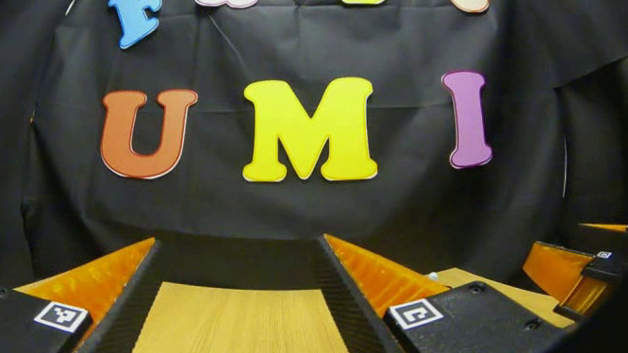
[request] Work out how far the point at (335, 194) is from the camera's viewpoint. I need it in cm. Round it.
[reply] 25 centimetres
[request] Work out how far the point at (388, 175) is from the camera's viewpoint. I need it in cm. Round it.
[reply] 26 centimetres
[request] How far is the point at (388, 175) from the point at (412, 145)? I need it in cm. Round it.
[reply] 4 centimetres
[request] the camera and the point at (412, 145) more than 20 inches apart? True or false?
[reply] false
